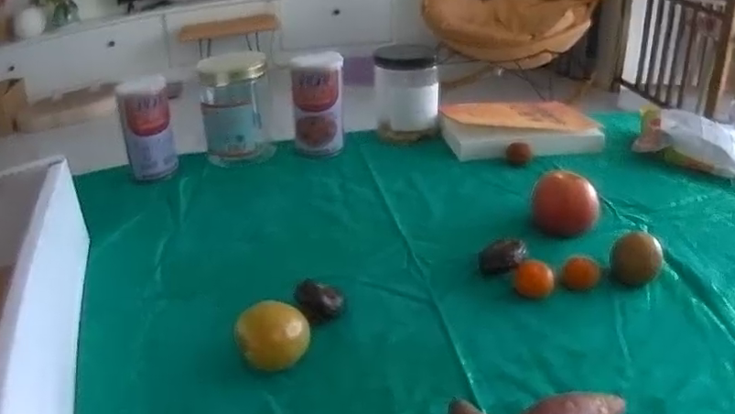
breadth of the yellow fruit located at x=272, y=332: 2.0 inches
